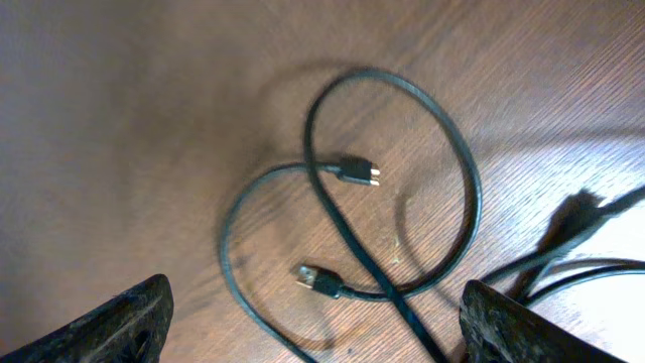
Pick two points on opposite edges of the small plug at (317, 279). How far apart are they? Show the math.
Actual size ≈ 3.3 cm
Edges: (298, 272), (341, 288)
Size in the image = √((341 - 298)² + (288 - 272)²) = 46 px
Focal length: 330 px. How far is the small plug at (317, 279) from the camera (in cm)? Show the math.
Depth = focal length × actual size / size in the image = 330 × 3.3 / 46 = 23.7 cm
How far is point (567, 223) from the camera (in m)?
0.20
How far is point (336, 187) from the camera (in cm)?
22.3
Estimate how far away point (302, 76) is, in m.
0.21
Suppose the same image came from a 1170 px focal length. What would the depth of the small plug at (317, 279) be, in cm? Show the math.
Depth = focal length × actual size / size in the image = 1170 × 3.3 / 46 = 83.9 cm
